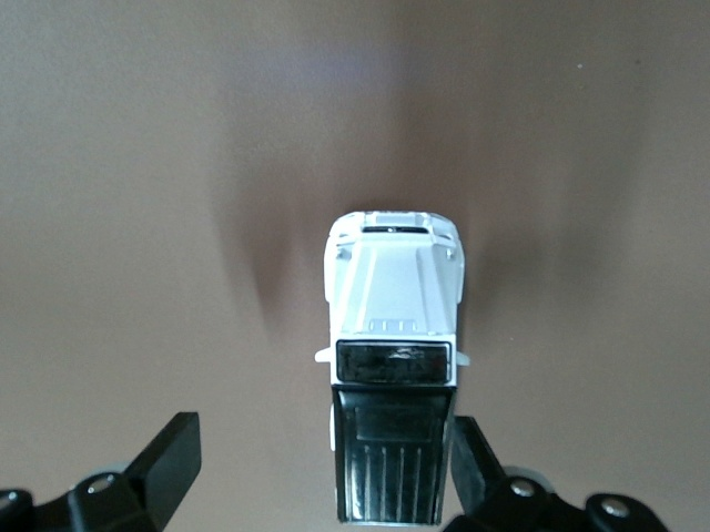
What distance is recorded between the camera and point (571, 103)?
0.490 ft

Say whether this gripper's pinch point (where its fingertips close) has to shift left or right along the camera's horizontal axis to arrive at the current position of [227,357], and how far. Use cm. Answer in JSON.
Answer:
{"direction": "left", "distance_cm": 5.1}

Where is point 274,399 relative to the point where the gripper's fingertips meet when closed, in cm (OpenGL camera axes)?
(-3.0, -0.6, -4.9)

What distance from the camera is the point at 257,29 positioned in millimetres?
148

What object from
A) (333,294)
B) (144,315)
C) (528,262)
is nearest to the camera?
(333,294)

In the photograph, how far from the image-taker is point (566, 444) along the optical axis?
21.2cm

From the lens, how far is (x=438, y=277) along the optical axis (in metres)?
0.140

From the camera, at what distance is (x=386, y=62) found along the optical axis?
14.9 cm

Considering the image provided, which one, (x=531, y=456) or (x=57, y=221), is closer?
(x=57, y=221)

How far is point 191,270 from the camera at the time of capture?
7.36 inches

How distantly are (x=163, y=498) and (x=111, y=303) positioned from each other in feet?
0.351

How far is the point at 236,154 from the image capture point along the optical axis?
16.5cm

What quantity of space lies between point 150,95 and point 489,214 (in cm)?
13.6

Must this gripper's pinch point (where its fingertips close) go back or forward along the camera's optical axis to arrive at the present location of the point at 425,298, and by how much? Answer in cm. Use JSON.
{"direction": "back", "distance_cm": 2.3}

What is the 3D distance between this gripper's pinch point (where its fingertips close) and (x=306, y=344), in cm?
4.4

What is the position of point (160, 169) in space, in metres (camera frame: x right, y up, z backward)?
(-0.078, 0.039, -0.169)

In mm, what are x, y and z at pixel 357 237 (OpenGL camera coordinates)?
(0, 10, -142)

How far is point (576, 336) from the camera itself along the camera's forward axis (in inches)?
7.34

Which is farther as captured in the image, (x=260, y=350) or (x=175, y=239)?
(x=260, y=350)

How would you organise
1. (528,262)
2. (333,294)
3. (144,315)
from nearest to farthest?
(333,294)
(528,262)
(144,315)

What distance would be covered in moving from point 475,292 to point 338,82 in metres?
0.099

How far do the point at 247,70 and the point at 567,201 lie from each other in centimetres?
12.8

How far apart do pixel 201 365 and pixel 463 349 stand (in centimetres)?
12.4

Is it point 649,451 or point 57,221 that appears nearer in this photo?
point 57,221

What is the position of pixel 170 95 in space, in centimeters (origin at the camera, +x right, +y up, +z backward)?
(-7.0, 6.4, -15.8)

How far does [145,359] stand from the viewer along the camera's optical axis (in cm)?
20.7

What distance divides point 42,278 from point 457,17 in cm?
20.5
